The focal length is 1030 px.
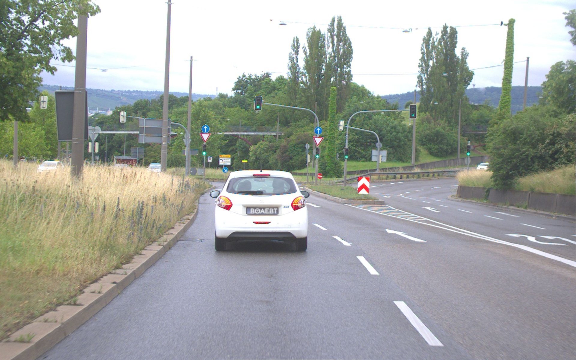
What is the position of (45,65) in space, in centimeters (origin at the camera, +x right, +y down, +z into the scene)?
(-577, -265, 2463)

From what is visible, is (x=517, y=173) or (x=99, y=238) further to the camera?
(x=517, y=173)

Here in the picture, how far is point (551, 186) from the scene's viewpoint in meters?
48.3

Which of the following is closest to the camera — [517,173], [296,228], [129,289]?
[129,289]

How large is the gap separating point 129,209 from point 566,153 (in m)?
38.8

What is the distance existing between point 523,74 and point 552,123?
14121 mm

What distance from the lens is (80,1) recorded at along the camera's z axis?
25.9m

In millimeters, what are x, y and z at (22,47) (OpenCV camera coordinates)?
(-6478, -3144, 25314)

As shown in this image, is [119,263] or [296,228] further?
[296,228]

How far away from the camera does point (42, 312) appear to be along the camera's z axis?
374 inches

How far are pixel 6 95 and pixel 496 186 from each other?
136 ft

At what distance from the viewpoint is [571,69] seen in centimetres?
3865

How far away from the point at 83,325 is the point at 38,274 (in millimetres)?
2890

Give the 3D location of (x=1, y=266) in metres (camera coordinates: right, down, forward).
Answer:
(-3.34, 1.05, 12.06)

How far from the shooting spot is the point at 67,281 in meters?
11.9

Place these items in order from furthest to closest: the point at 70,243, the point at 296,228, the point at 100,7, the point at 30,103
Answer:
1. the point at 100,7
2. the point at 30,103
3. the point at 296,228
4. the point at 70,243

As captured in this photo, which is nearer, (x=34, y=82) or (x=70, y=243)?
(x=70, y=243)

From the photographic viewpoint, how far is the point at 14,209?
17.8 meters

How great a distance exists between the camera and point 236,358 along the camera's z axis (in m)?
8.21

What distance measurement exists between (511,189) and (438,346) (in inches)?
1875

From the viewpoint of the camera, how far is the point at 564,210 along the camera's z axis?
147 feet

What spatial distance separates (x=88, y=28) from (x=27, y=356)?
25.4 meters

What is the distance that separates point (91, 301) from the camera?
10.5 m
